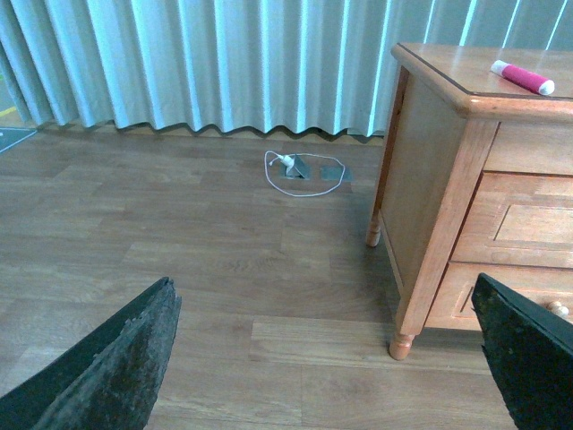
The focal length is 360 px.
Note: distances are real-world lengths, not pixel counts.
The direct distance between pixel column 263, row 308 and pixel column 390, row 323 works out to 29cm.
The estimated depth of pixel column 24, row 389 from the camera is 6cm.
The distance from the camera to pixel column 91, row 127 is 178cm.
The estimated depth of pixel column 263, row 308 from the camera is 82cm.
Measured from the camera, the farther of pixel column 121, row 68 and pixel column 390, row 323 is pixel column 121, row 68.
